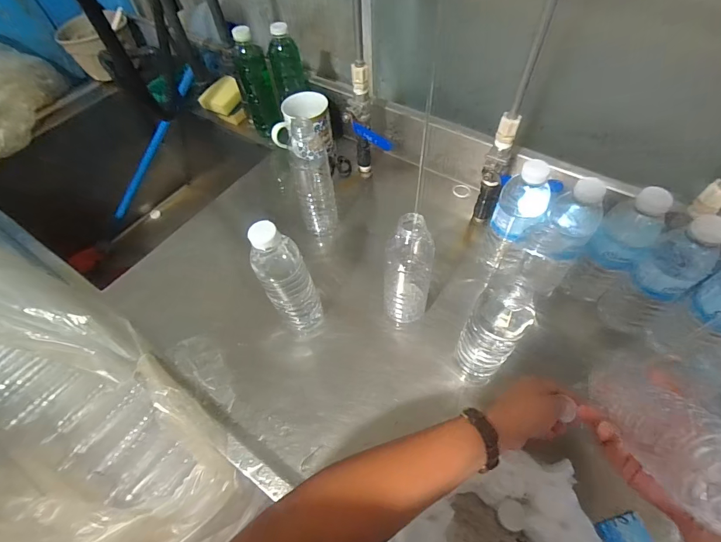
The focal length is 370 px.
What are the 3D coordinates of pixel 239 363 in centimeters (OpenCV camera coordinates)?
(-17.9, 13.7, 55.3)

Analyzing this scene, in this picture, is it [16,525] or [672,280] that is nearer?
[672,280]

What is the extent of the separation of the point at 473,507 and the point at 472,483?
0.030 m

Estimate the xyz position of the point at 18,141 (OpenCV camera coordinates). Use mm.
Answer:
(-762, -288, 848)

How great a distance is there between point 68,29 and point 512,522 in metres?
1.304

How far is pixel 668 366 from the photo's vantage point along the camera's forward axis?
467 mm

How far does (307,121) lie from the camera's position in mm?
702

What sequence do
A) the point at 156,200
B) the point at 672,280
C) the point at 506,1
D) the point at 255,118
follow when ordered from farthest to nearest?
the point at 156,200 > the point at 255,118 > the point at 506,1 > the point at 672,280

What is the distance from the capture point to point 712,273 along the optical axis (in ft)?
1.381

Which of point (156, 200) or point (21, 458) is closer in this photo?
point (21, 458)

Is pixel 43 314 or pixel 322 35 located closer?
pixel 43 314

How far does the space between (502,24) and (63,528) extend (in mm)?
996

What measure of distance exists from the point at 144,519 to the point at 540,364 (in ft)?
1.803

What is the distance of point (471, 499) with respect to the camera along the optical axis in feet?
1.405

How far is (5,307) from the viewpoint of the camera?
0.570m

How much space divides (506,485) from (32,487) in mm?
859

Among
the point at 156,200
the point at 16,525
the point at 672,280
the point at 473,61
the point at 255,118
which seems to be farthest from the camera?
the point at 156,200

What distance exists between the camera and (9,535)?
48.9cm

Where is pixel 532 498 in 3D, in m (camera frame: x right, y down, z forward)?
(0.189, 0.249, 0.401)

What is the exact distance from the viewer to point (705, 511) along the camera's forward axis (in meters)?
0.219

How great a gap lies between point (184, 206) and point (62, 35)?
0.536 metres

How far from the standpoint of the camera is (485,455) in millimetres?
356

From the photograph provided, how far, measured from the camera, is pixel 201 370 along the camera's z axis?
541mm
